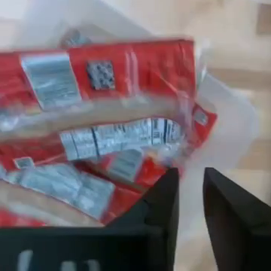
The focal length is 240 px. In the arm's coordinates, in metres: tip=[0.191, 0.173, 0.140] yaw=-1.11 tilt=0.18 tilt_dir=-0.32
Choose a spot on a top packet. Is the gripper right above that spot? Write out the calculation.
Top packet: at (76, 98)
Where the gripper would land: (159, 121)
Gap right in the image ≈ -0.062 m
Gap up in the image ≈ 0.031 m
Image right, in the arm's axes = (cos(yaw), sin(yaw)) = (cos(-1.11), sin(-1.11)) = (0.445, -0.896)
Image up, in the arm's axes = (-sin(yaw), cos(yaw)) = (0.896, 0.445)
Move = gap right · image right + gap up · image up = -0.062 · (0.445, -0.896) + 0.031 · (0.896, 0.445) = (0.000, 0.069) m
New position = tip + move = (0.191, 0.173) + (0.000, 0.069) = (0.191, 0.242) m
Distance to move = √(0.000² + 0.069²) = 0.069 m
Lined up (within 0.02 m)? 0.069 ≥ 0.02, so no
